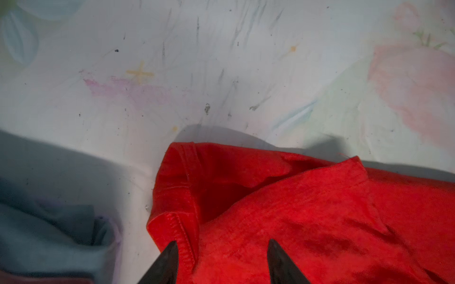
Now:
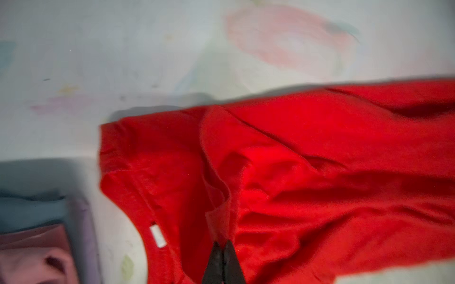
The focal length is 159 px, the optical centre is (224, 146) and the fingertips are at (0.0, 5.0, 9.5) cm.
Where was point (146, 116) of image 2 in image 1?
[237, 148]
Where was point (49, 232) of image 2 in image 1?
out of view
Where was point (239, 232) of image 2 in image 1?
out of view
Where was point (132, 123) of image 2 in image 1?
[216, 152]
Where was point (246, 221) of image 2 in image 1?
out of view
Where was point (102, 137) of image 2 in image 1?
[169, 156]
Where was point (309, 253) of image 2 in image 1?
out of view
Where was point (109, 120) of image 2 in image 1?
[182, 133]
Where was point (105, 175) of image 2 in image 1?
[160, 214]
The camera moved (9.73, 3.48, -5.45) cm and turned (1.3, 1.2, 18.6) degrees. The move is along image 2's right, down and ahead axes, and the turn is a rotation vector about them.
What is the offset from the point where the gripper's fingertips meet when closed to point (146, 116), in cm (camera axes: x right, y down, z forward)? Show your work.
In image 1: (237, 148)
Lens distortion: small
Without the rotation = (237, 148) rotated by (-1.3, -1.2, -18.6) degrees = (234, 148)
Disparity in x = 234 − 146 = 88 px
Pixels from centre = 234 − 224 = 10 px
Depth = (focal length × move right − pixels from centre × move ahead) / disparity = (159 × 9.73 − 10 × (-5.45)) / 88 = (1547.07 − (-54.5)) / 88 = 1601.57 / 88 = 18.2 cm
Right of the camera = (x − centre x) × depth / focal length = (146 − 224) × 18.2 / 159 = -8.9 cm
Down from the camera = (y − centre y) × depth / focal length = (116 − 146) × 18.2 / 159 = -3.4 cm
From the fingertips = (right, down, depth) − fingertips = (-8.9, -3.4, 18.2) − (0.0, 5.0, 9.5) = (-8.9, -8.4, 8.7) cm
Between the fingers? no
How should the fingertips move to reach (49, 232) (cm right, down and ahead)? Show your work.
In image 1: out of view, so can't triangulate
Estimated depth ≈ 14.5 cm
Right of the camera ≈ -16.0 cm
Down from the camera ≈ 7.3 cm
From the fingertips = (right, down, depth) − fingertips = (-16.0, 7.3, 14.5) − (0.0, 5.0, 9.5) = (-16.0, 2.3, 5.0) cm
Between the fingers? no
